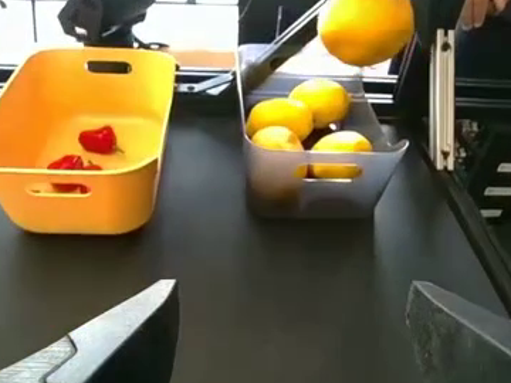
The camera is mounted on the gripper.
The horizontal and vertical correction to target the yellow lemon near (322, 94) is 57 mm right and 17 mm up.
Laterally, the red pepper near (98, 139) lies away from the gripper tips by 165 mm left.
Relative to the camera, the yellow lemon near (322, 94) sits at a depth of 473 mm.
